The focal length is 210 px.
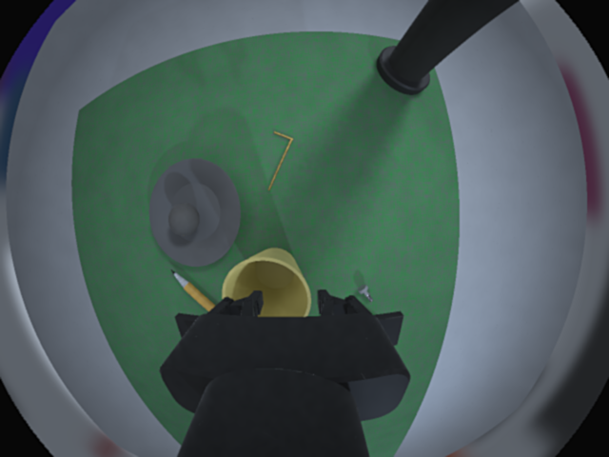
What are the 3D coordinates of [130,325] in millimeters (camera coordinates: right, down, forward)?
(-344, 192, 286)

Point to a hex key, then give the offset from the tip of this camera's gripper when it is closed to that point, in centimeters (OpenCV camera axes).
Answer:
[283,157], offset (-1.7, -14.2, 10.7)

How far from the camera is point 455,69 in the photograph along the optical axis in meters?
0.819

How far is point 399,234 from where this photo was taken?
0.919 ft

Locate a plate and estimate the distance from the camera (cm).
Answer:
(211, 207), 26.2 cm

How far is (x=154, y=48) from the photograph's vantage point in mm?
735

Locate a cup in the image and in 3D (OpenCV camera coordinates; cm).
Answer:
(272, 284), at (-4.3, 7.6, 27.8)

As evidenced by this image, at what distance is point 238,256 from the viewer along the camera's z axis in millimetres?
276

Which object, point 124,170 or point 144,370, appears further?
point 144,370

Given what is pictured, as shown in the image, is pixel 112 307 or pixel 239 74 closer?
pixel 239 74

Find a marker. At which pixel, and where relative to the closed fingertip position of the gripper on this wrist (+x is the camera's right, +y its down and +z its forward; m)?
(194, 292), offset (-0.148, 0.042, 0.115)

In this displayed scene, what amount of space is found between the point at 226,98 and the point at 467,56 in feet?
5.629

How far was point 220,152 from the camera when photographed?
0.844ft

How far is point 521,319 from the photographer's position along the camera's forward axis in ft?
3.588

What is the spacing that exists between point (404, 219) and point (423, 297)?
0.138 metres

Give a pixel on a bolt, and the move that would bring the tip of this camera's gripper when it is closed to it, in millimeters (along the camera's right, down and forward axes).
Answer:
[363,289], offset (93, 33, 121)

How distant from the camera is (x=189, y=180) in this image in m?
0.254

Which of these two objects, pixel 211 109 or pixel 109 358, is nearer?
pixel 211 109

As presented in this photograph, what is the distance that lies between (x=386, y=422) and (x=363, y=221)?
520 millimetres

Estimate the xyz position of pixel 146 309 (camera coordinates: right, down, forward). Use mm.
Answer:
(-283, 145, 283)

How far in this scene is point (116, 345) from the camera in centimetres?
29.3

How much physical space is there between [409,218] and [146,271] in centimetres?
42.1
